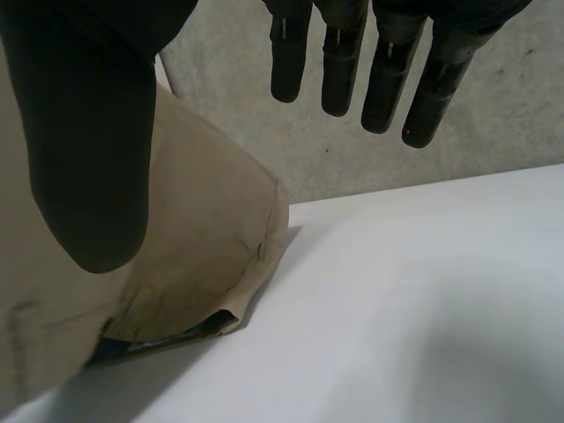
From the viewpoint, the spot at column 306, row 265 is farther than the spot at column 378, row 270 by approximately 7.7 cm.
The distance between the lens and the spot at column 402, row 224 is 45.5 cm.
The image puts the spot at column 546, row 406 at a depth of 16.6 cm.
